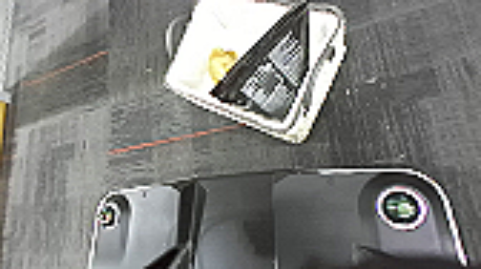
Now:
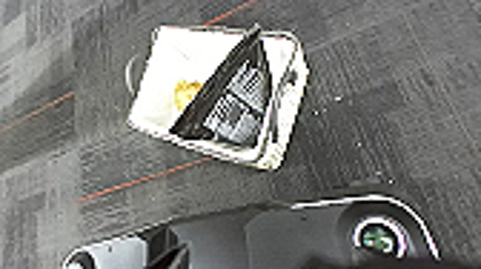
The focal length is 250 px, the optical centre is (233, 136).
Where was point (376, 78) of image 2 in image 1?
[414, 63]
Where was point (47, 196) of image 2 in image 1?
[78, 147]
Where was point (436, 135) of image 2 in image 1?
[467, 126]
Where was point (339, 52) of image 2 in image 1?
[380, 34]
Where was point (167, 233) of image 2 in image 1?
[196, 186]
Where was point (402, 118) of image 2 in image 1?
[434, 106]
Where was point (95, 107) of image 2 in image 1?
[128, 67]
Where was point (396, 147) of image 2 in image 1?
[424, 133]
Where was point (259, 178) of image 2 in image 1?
[282, 150]
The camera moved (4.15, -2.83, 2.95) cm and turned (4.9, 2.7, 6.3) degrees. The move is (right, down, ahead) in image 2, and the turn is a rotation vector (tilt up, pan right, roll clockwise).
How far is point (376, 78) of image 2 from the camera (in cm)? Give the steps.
Match in image 1: (414, 63)
Lens distortion: small
Corrected for the turn = (414, 63) rotated by (-4.9, -2.7, -6.3) degrees = (385, 70)
Parallax in x = 385 − 376 = 9 px, too small to triangulate
Depth by eye ≈ 59.8 cm
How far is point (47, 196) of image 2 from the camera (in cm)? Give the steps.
Match in image 1: (78, 147)
Lens distortion: small
Corrected for the turn = (78, 147) rotated by (-4.9, -2.7, -6.3) degrees = (63, 188)
Parallax in x = 63 − 47 = 16 px
Pixels from centre = 63 − 233 = -170 px
Depth = (focal length × move right − pixels from centre × move ahead) / parallax = (250 × 4.15 − (-170) × 2.95) / 16 = (1037.5 − (-501.5)) / 16 = 1539 / 16 = 96.2 cm
